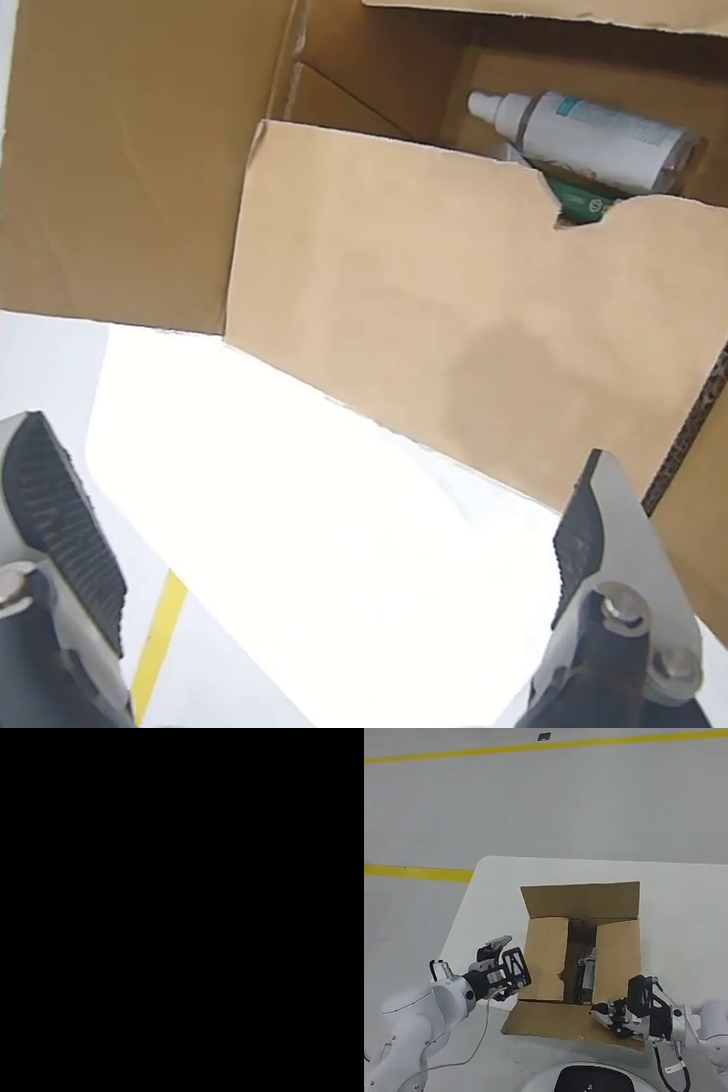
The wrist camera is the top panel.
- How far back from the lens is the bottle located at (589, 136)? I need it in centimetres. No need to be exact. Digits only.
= 30
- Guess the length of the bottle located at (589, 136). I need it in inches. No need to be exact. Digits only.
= 6
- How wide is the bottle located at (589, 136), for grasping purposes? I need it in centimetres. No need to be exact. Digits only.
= 4
